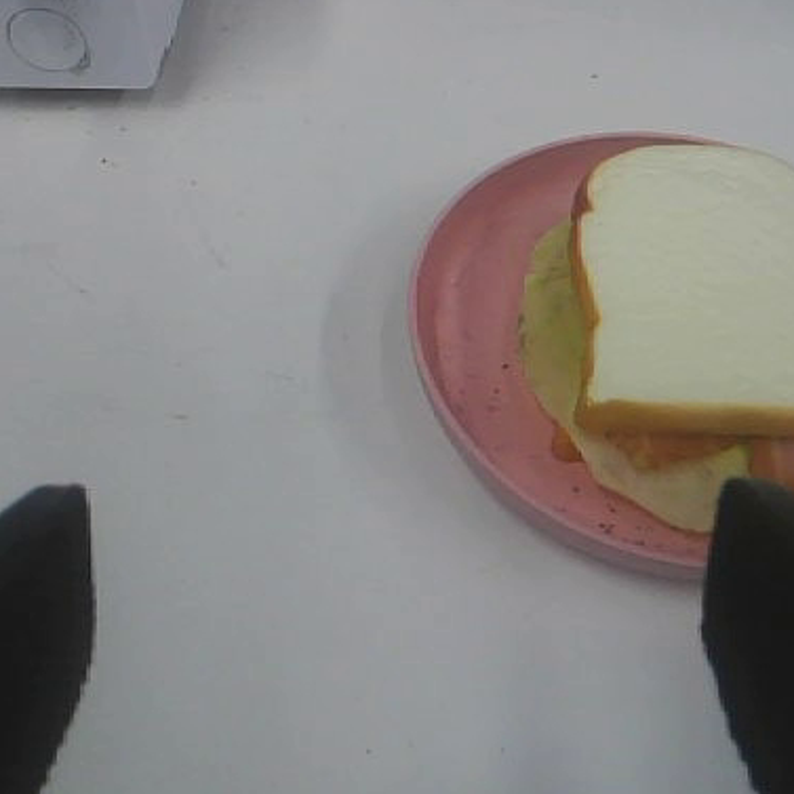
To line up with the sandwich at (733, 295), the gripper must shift right.
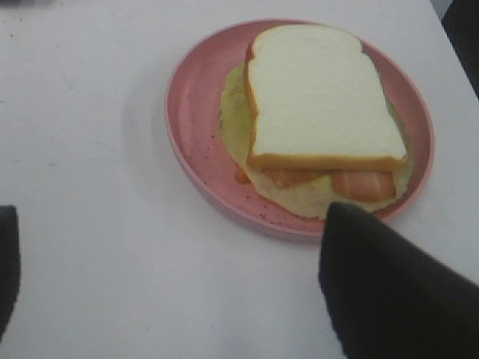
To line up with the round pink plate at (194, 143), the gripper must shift right.
